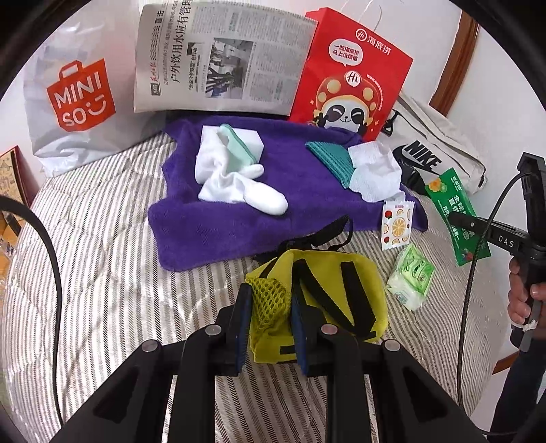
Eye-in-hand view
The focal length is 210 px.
[INFO] measured depth of the point at x=271, y=336: 10.4 centimetres
[INFO] distant one of the teal cloth near x=331, y=157, the point at x=167, y=131: the teal cloth near x=331, y=157
[INFO] closer to camera (the red panda bag near x=351, y=75 vs the green tissue pack near x=411, y=276): the green tissue pack
[INFO] the fruit-print sachet near x=396, y=225 depth: 24.0 centimetres
[INFO] far object the white sponge near x=249, y=143 vs the point at x=400, y=321: the white sponge near x=249, y=143
[INFO] the white tissue near x=375, y=174 or the purple towel near x=239, y=218 farther away: the white tissue
[INFO] distance the white tissue near x=375, y=174 to the yellow pouch near x=328, y=300: 24.2 centimetres
[INFO] true distance the red panda bag near x=351, y=75 to the green tissue pack near x=411, y=276: 35.5 centimetres
